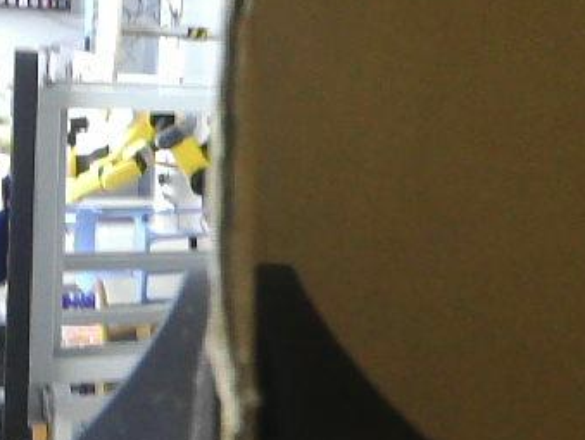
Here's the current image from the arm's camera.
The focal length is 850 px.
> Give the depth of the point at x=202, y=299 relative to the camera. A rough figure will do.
0.1 m
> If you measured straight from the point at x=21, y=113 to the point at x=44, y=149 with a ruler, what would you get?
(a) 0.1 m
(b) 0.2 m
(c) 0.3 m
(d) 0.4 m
a
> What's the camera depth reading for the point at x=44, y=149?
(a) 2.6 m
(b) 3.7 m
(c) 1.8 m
c
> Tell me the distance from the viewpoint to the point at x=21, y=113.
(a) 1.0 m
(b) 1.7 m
b
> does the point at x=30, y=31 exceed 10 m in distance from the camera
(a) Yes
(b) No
b
